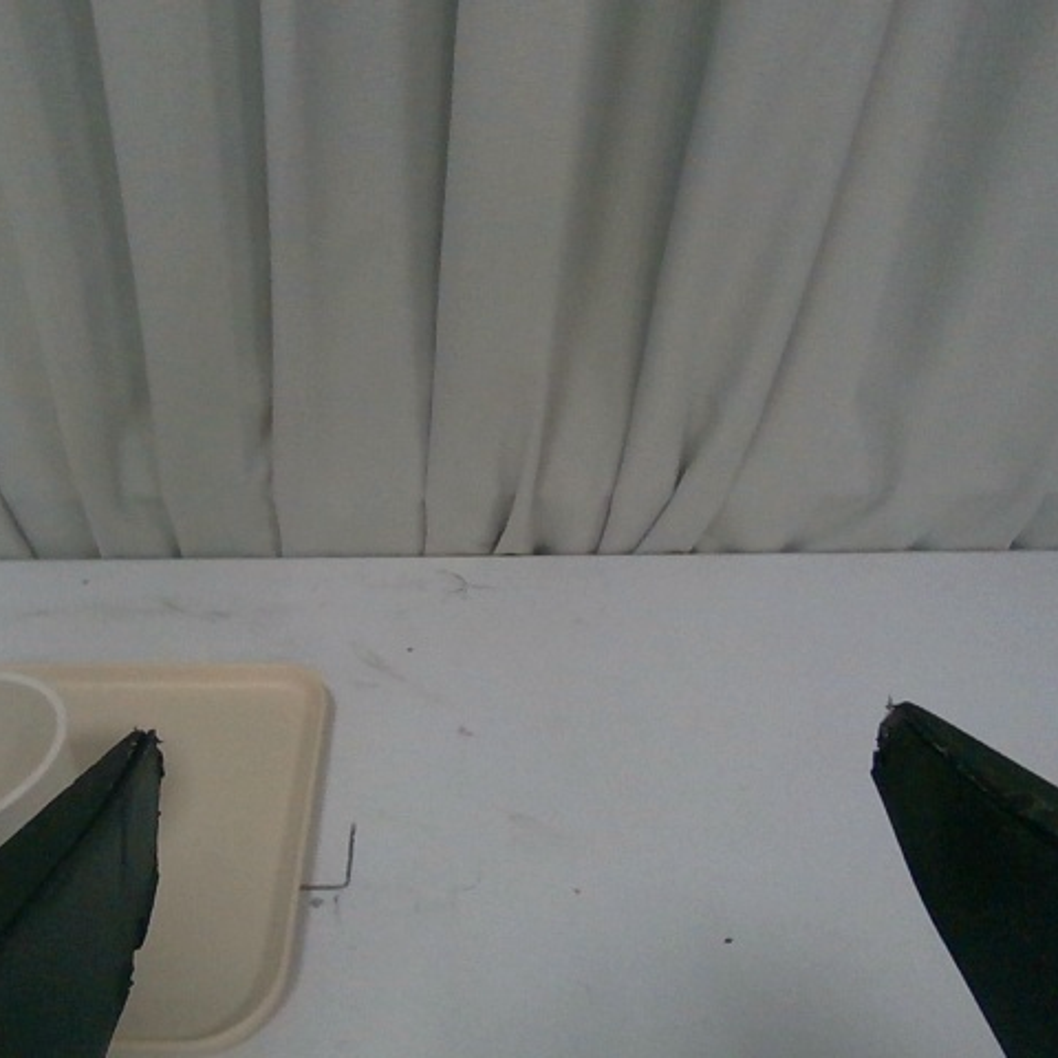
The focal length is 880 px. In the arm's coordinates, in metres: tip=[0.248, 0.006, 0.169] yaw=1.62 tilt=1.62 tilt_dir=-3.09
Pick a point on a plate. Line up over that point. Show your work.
Plate: at (232, 882)
Spot straight below the gripper: below the image
Offset right in the image ≈ -0.094 m
Offset up in the image ≈ 0.195 m
Image right, in the arm's axes = (cos(yaw), sin(yaw)) = (cos(1.62), sin(1.62)) = (-0.049, 0.999)
Image up, in the arm's axes = (-sin(yaw), cos(yaw)) = (-0.999, -0.049)
Move = offset right × image right + offset up × image up = -0.094 × (-0.049, 0.999) + 0.195 × (-0.999, -0.049) = (-0.190, -0.103) m
Target = tip + move = (0.248, 0.006) + (-0.190, -0.103) = (0.058, -0.097) m
Length of the move = √((-0.190)² + (-0.103)²) = 0.216 m
Lined up to begin with (within 0.02 m)? 0.216 ≥ 0.02, so no
